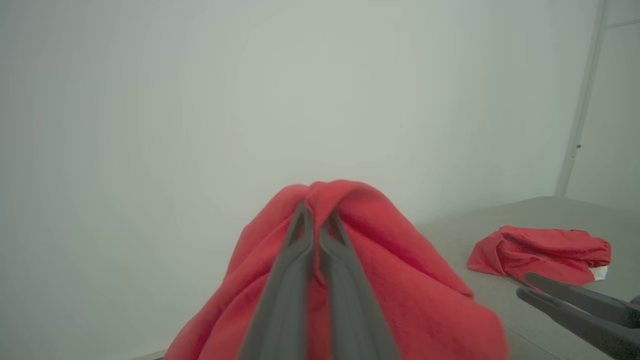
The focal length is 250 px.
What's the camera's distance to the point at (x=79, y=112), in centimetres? roughly 44.2 cm
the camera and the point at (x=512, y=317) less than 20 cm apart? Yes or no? no
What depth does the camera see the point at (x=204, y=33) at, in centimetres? roughly 50.3 cm
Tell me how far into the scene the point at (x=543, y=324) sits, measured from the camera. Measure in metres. roughly 0.383 m
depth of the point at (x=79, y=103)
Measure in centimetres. roughly 43.9 cm
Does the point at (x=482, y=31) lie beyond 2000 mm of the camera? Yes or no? no
